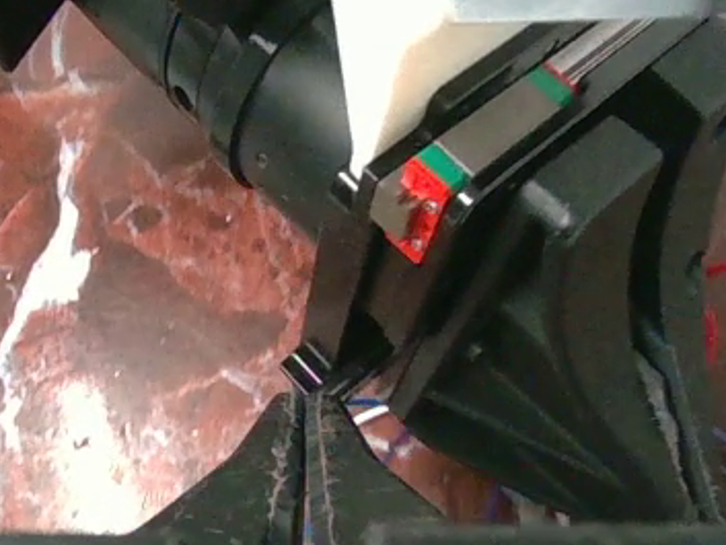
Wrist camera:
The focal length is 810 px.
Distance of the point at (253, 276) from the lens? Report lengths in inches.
Depth: 9.8in.
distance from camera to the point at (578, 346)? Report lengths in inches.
Depth: 5.3in.
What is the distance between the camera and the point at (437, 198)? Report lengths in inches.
It's 4.4in away.
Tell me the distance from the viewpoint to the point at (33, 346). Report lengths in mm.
About 247mm.
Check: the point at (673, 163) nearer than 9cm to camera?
No.
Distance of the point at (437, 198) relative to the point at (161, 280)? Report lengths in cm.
roughly 15.8cm
